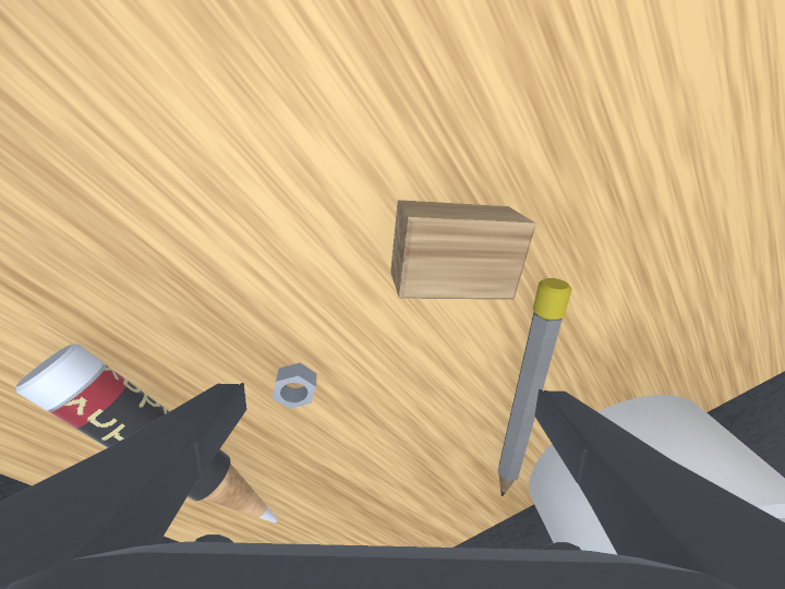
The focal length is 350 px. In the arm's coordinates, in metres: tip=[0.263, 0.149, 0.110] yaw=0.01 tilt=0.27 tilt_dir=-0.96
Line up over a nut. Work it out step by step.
Nut: pixel (292, 393)
Going straight down, the gripper lands at: (381, 349)
Error right in the image ≈ -0.031 m
Error up in the image ≈ -0.014 m
Image right, in the arm's axes = (cos(yaw), sin(yaw)) = (cos(0.01), sin(0.01)) = (1.000, 0.010)
Image up, in the arm's axes = (-sin(yaw), cos(yaw)) = (-0.010, 1.000)
Move = error right × image right + error up × image up = -0.031 × (1.000, 0.010) + (-0.014) × (-0.010, 1.000) = (-0.031, -0.014) m
Goal = tip + move = (0.263, 0.149) + (-0.031, -0.014) = (0.232, 0.135) m
Distance to move = √((-0.031)² + (-0.014)²) = 0.034 m
Lined up to begin with (within 0.02 m)? 0.034 ≥ 0.02, so no
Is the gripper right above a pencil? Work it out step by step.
Pencil: pixel (532, 374)
Going straight down, the gripper lands at: (381, 349)
Error right in the image ≈ 0.053 m
Error up in the image ≈ -0.010 m
Image right, in the arm's axes = (cos(yaw), sin(yaw)) = (cos(0.01), sin(0.01)) = (1.000, 0.010)
Image up, in the arm's axes = (-sin(yaw), cos(yaw)) = (-0.010, 1.000)
Move = error right × image right + error up × image up = 0.053 × (1.000, 0.010) + (-0.010) × (-0.010, 1.000) = (0.053, -0.009) m
Goal = tip + move = (0.263, 0.149) + (0.053, -0.009) = (0.316, 0.140) m
Distance to move = √(0.053² + (-0.009)²) = 0.054 m
Lined up (within 0.02 m)? 0.054 ≥ 0.02, so no
